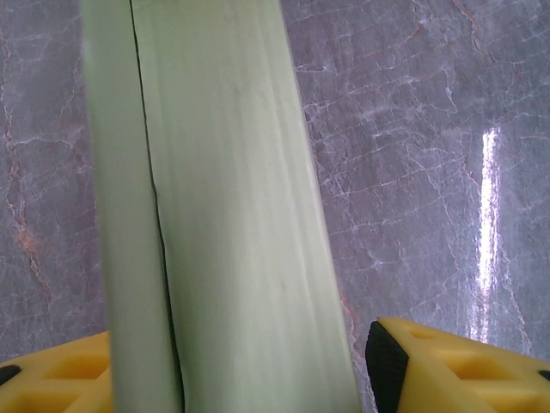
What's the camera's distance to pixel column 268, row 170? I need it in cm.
7 cm

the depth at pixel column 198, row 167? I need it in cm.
7 cm

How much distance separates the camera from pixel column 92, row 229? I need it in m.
0.19 m

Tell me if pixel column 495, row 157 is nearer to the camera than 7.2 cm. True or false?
false

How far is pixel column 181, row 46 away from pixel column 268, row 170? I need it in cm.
3 cm

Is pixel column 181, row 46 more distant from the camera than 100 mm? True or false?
false

